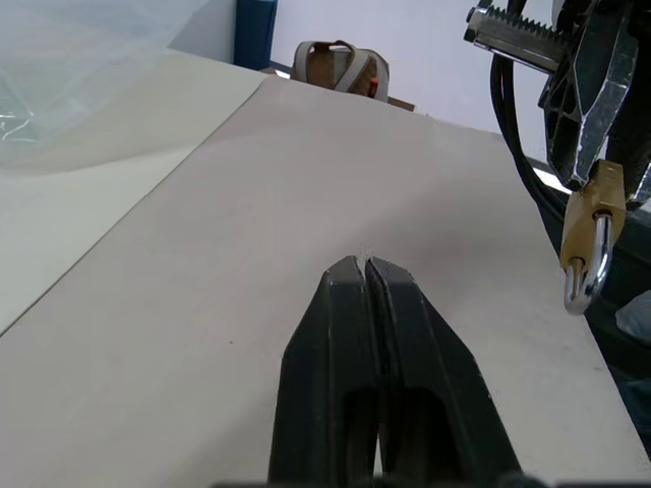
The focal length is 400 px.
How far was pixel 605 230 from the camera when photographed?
0.094 m

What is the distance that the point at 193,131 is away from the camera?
458 mm

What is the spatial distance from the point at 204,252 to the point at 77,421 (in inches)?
5.46

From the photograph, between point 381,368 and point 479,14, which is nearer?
point 381,368

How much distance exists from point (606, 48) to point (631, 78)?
13mm

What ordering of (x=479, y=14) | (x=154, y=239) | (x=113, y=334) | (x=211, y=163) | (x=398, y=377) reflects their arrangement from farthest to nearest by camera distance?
(x=211, y=163), (x=154, y=239), (x=113, y=334), (x=479, y=14), (x=398, y=377)

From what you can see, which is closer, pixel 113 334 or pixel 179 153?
pixel 113 334

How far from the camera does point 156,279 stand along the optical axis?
27.0 cm

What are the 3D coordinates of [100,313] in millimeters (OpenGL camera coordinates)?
(-133, -39, -239)

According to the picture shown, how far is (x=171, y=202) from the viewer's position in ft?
1.130

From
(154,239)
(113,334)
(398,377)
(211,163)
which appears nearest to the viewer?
(398,377)

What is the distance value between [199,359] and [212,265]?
0.081 m

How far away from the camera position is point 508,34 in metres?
0.150

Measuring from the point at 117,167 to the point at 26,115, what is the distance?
0.251 feet

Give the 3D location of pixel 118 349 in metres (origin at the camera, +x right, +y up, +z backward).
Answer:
(-0.113, -0.056, -0.223)

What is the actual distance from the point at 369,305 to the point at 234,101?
53.7 cm

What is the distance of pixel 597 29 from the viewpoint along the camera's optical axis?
0.114 meters

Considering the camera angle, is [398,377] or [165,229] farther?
[165,229]

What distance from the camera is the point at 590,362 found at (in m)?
0.286

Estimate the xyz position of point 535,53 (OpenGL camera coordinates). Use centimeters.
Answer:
(8.1, 7.4, -15.0)

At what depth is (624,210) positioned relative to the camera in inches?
3.69

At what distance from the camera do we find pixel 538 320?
1.016 ft

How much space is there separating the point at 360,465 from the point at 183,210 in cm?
30.8
